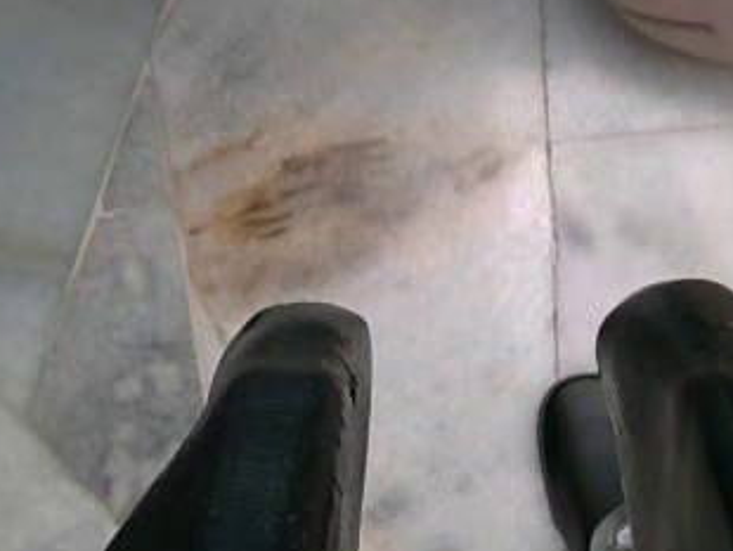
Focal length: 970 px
Seen from the camera, the pale marble floor located at (372, 190) lies at a depth of 65.5 cm.
From the look of it, point (102, 502) is 66.7 cm from the camera.
Point (109, 143) lies at a distance from the pale marble floor located at (372, 190) of about 18.6 cm.
